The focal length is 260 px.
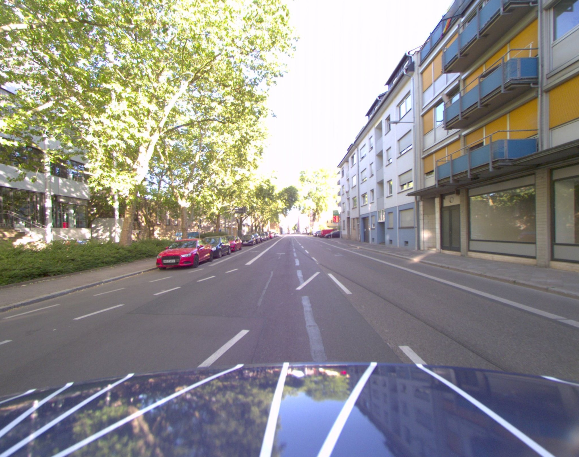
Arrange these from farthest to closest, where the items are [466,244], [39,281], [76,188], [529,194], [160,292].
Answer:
[76,188]
[466,244]
[529,194]
[39,281]
[160,292]

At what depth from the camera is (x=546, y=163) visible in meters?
8.40

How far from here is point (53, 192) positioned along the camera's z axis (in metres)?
23.4

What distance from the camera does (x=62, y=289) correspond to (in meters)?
8.27

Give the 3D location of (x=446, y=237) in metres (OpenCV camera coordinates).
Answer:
(8.77, 0.54, 14.62)

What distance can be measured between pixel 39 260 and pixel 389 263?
1516 centimetres

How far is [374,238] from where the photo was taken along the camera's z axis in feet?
89.0

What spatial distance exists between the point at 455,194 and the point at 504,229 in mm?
2744

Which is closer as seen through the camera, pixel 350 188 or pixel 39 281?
pixel 39 281

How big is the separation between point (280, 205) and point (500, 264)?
51.7 metres

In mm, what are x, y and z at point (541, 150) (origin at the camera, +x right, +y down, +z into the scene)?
(8538, -2633, 8941)

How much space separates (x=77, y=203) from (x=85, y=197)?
1.16m

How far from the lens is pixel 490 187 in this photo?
11.5 metres

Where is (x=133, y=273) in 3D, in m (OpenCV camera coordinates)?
(-6.99, 2.03, 11.43)

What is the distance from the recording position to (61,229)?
24046 mm

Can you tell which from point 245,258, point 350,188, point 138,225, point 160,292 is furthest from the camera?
point 138,225

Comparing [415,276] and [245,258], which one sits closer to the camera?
[415,276]

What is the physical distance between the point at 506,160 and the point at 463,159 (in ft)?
6.51

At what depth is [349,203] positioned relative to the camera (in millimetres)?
40050

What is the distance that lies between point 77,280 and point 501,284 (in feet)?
48.2

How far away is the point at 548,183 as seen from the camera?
882 centimetres

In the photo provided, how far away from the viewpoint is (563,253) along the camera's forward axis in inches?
332

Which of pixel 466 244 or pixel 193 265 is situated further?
pixel 466 244
